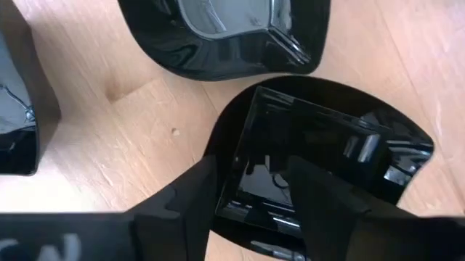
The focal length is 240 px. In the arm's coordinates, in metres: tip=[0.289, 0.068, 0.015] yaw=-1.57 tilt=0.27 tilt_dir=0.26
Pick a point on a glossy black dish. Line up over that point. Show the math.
Glossy black dish: at (215, 40)
Going straight down, the gripper lands at: (254, 169)
Error right in the image ≈ -0.016 m
Error up in the image ≈ 0.055 m
Image right, in the arm's axes = (cos(yaw), sin(yaw)) = (cos(-1.57), sin(-1.57)) = (0.001, -1.000)
Image up, in the arm's axes = (-sin(yaw), cos(yaw)) = (1.000, 0.001)
Move = error right * image right + error up * image up = -0.016 * (0.001, -1.000) + 0.055 * (1.000, 0.001) = (0.055, 0.016) m
New position = tip + move = (0.289, 0.068) + (0.055, 0.016) = (0.344, 0.084) m
Length of the move = sqrt(0.055^2 + 0.016^2) = 0.057 m
Lined up to begin with (within 0.02 m)? 0.057 >= 0.02, so no
